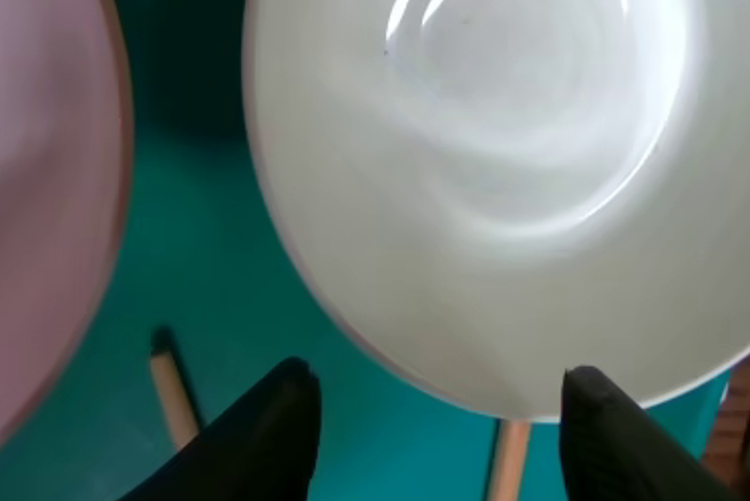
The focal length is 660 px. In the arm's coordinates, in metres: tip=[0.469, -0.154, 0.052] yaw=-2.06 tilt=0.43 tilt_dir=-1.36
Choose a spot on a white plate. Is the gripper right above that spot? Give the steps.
White plate: pixel (582, 51)
Going straight down, the gripper lands at: (424, 377)
Gap right in the image ~ 0.050 m
Gap up in the image ~ 0.048 m
Image right, in the arm's axes = (cos(yaw), sin(yaw)) = (cos(-2.06), sin(-2.06)) = (-0.470, -0.883)
Image up, in the arm's axes = (-sin(yaw), cos(yaw)) = (0.883, -0.470)
Move = gap right * image right + gap up * image up = 0.050 * (-0.470, -0.883) + 0.048 * (0.883, -0.470) = (0.019, -0.067) m
Target = tip + move = (0.469, -0.154) + (0.019, -0.067) = (0.488, -0.221) m
Distance to move = sqrt(0.019**2 + (-0.067)**2) = 0.070 m
Lined up (within 0.02 m)? 0.070 >= 0.02, so no
